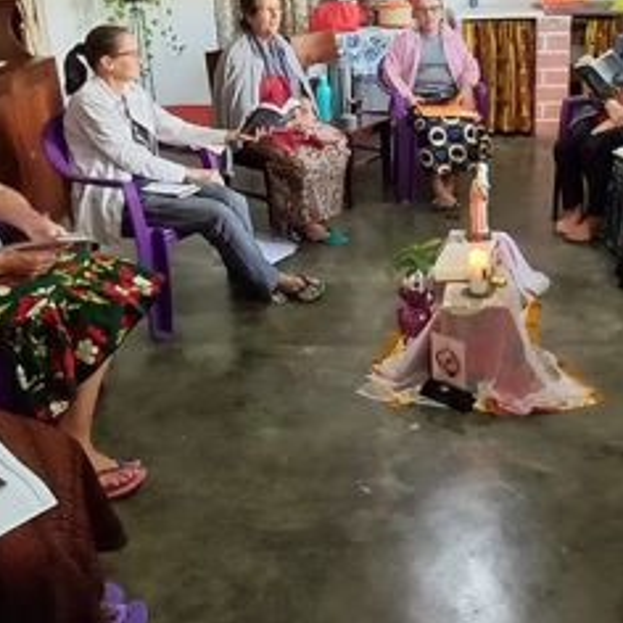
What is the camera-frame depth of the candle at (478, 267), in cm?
233.2
